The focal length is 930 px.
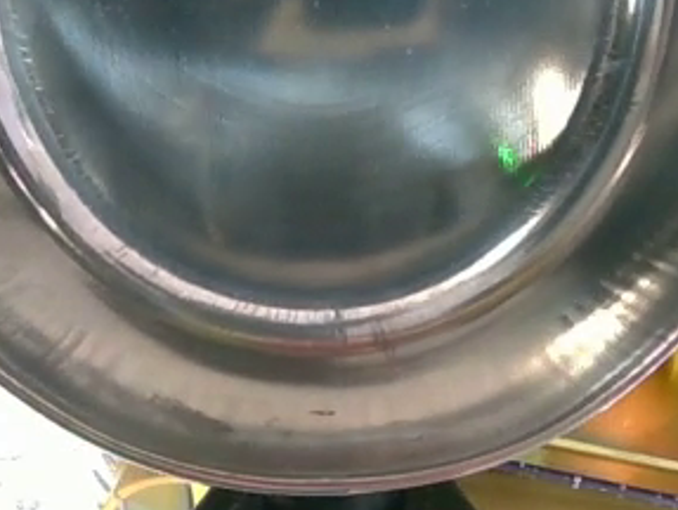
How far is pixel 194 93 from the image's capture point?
0.116 meters

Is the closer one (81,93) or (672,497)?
(81,93)

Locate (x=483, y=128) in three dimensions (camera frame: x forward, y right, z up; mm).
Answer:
(115, 18, 15)

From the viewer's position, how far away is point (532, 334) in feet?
0.361

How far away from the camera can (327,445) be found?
0.358 feet

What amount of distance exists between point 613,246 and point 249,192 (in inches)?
1.73

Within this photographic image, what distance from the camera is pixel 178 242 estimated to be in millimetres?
115

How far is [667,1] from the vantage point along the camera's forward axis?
10.9 centimetres

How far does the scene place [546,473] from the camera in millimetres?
152

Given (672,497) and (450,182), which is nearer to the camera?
(450,182)

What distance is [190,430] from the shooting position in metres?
0.109

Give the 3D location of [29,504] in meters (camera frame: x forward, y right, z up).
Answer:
(0.250, -0.085, -0.068)

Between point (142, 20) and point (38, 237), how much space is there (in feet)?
0.096

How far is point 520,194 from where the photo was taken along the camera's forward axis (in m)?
0.114

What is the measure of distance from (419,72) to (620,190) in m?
0.028

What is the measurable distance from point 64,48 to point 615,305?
0.072 metres

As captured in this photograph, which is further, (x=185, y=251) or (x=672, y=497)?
(x=672, y=497)

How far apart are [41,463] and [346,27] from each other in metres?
0.170

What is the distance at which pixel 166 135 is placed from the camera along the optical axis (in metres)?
0.115

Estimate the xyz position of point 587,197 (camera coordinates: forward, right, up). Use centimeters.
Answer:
(11.2, 3.0, 0.7)

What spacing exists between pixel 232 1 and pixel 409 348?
1.86 inches
